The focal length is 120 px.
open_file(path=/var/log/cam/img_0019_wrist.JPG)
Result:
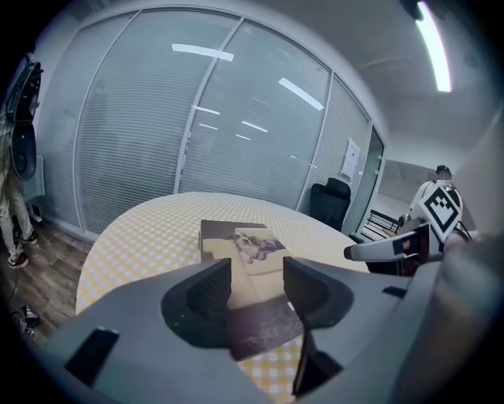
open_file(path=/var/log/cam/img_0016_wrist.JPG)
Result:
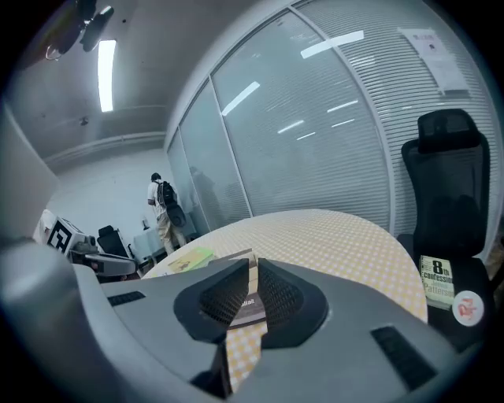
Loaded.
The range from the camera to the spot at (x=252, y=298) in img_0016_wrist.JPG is 22.6 cm.
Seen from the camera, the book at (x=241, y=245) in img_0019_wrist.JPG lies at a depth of 21.2 cm.
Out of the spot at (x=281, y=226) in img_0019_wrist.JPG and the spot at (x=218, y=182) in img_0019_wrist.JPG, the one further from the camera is the spot at (x=218, y=182) in img_0019_wrist.JPG.
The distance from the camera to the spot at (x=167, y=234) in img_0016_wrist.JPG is 184.2 cm.
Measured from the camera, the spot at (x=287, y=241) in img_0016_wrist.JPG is 42.2 cm away.
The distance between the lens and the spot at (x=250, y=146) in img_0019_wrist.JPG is 85.4 cm.
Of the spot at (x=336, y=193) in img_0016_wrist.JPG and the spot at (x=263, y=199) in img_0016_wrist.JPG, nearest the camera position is the spot at (x=336, y=193) in img_0016_wrist.JPG.
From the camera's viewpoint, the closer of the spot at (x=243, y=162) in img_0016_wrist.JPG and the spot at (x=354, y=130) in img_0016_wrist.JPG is the spot at (x=354, y=130) in img_0016_wrist.JPG.
